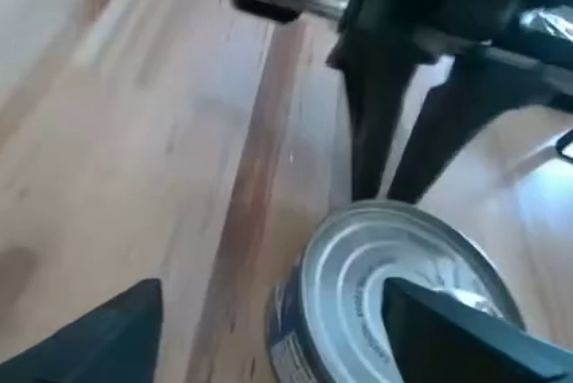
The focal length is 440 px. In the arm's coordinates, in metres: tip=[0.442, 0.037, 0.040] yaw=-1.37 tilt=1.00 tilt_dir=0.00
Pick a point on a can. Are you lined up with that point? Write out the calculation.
Can: at (380, 241)
Going straight down, the gripper lands at: (225, 355)
Gap right in the picture ≈ 0.046 m
Gap up in the picture ≈ 0.035 m
Picture right, in the arm's axes = (cos(yaw), sin(yaw)) = (cos(-1.37), sin(-1.37)) = (0.199, -0.980)
Picture up, in the arm's axes = (-sin(yaw), cos(yaw)) = (0.980, 0.199)
Move = gap right × picture right + gap up × picture up = 0.046 × (0.199, -0.980) + 0.035 × (0.980, 0.199) = (0.043, -0.038) m
Goal = tip + move = (0.442, 0.037) + (0.043, -0.038) = (0.485, -0.001) m
Distance to move = √(0.043² + (-0.038)²) = 0.057 m
Lined up (within 0.02 m)? 0.057 ≥ 0.02, so no
